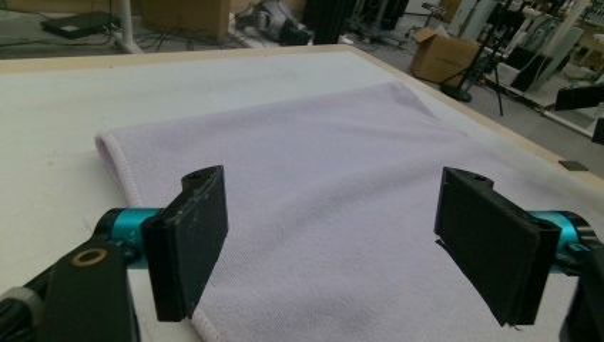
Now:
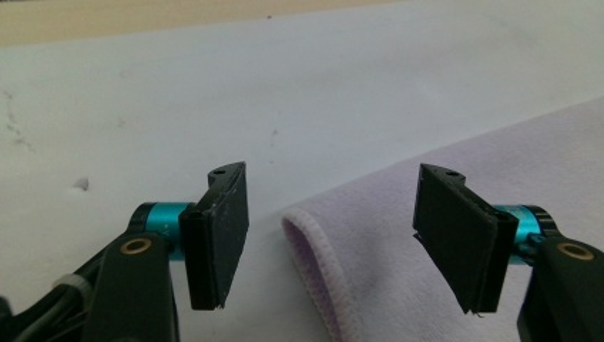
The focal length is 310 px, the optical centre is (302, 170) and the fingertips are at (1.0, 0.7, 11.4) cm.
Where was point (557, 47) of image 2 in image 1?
[312, 79]
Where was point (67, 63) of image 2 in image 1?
out of view
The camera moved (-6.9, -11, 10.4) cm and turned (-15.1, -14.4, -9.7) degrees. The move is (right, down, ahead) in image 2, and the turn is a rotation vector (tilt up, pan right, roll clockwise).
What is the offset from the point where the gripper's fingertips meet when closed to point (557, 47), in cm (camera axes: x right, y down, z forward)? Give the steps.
In image 1: (312, 79)
Lens distortion: small
Without the rotation = (312, 79) rotated by (15.1, 14.4, 9.7) degrees = (425, -16)
Shift in x = 425 - 557 = -132 px
Pixels from centre = 425 - 302 = 123 px
Depth = (focal length * move right - pixels from centre * move ahead) / shift = (310 * (-6.9) - 123 * 10.4) / (-132) = (-2139 - 1279.2) / (-132) = -3418.2 / (-132) = 25.9 cm
Right of the camera ≈ 21.6 cm
Down from the camera ≈ -10.4 cm
From the fingertips = (right, down, depth) - fingertips = (21.6, -10.4, 25.9) - (1.0, 0.7, 11.4) = (20.6, -11.1, 14.5) cm
Between the fingers? no
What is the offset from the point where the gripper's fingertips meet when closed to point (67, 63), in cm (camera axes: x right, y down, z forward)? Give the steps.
In image 1: out of view, so can't triangulate
Estimated depth ≈ 15.6 cm
Right of the camera = (x - centre x) * depth / focal length = (67 - 302) * 15.6 / 310 = -11.8 cm
Down from the camera = (y - centre y) * depth / focal length = (63 - 170) * 15.6 / 310 = -5.4 cm
From the fingertips = (right, down, depth) - fingertips = (-11.8, -5.4, 15.6) - (1.0, 0.7, 11.4) = (-12.8, -6.1, 4.2) cm
Between the fingers? no
